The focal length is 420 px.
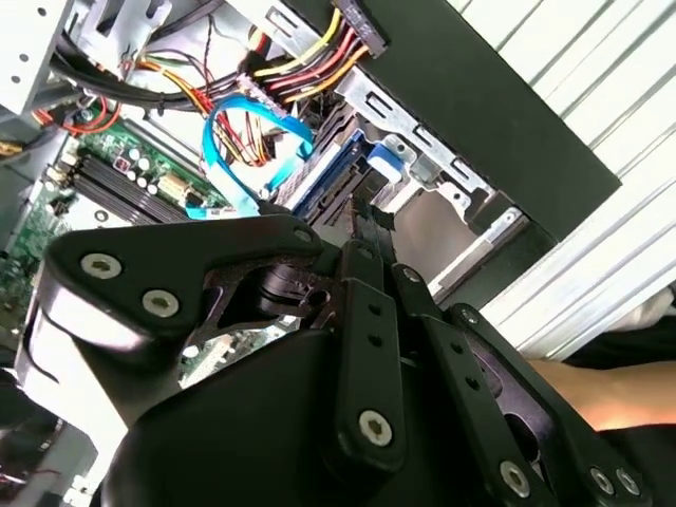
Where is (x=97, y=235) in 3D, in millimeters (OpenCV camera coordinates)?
(-43, -3, 76)

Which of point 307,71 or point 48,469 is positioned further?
point 48,469

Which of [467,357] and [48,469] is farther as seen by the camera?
[48,469]

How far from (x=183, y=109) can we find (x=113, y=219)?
13.6 centimetres

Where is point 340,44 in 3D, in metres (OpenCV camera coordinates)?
(0.001, -0.071, 0.144)

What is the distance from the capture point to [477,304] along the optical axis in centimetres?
20.4

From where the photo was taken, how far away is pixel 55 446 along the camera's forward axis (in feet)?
1.13

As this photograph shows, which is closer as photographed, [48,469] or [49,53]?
[49,53]

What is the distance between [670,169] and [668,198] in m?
0.03

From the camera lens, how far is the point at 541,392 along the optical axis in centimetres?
10.0

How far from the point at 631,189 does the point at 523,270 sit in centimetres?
24.5

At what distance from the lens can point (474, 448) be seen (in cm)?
7.0

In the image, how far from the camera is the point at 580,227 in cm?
38.2

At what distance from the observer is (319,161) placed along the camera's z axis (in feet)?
0.65

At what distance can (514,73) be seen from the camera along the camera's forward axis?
15.6 cm

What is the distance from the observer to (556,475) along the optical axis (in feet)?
0.28

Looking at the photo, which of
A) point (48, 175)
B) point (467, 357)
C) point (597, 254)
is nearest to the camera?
point (467, 357)

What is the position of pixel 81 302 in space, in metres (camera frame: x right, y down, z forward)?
(-0.039, 0.008, 0.064)

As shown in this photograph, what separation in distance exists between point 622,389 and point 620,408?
19mm

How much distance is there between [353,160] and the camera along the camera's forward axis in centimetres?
19.3

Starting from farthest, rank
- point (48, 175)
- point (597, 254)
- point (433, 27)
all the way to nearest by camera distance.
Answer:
point (597, 254) → point (48, 175) → point (433, 27)

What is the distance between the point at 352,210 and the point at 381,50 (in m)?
0.06

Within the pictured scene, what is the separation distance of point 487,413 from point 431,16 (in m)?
0.13
